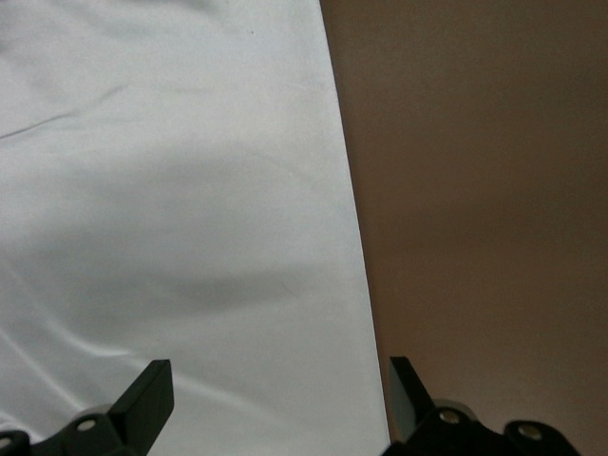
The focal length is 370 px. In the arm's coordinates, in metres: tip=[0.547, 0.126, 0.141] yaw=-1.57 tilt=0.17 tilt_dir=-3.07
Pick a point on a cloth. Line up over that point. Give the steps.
Cloth: at (171, 190)
Spot straight below the gripper: (288, 252)
Error right in the image ≈ -0.090 m
Error up in the image ≈ 0.053 m
Image right, in the arm's axes = (cos(yaw), sin(yaw)) = (cos(-1.57), sin(-1.57)) = (0.001, -1.000)
Image up, in the arm's axes = (-sin(yaw), cos(yaw)) = (1.000, 0.001)
Move = error right * image right + error up * image up = -0.090 * (0.001, -1.000) + 0.053 * (1.000, 0.001) = (0.053, 0.090) m
Target = tip + move = (0.547, 0.126) + (0.053, 0.090) = (0.600, 0.216) m
Distance to move = sqrt(0.053^2 + 0.090^2) = 0.104 m
Lined up to begin with (within 0.02 m)? 0.104 >= 0.02, so no
